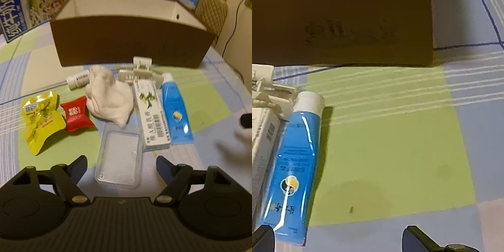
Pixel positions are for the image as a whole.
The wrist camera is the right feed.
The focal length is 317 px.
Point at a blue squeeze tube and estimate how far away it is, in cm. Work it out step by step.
Position in the image: (293, 168)
Opposite edges: (280, 240), (304, 91)
Apparent size = sqrt((304 - 280)^2 + (240 - 91)^2) = 151 px
Actual size ≈ 14.0 cm
Depth = focal length * actual size / apparent size = 317 * 14.0 / 151 = 29.4 cm
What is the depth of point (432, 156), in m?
0.268
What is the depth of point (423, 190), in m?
0.257
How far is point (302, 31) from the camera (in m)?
0.295
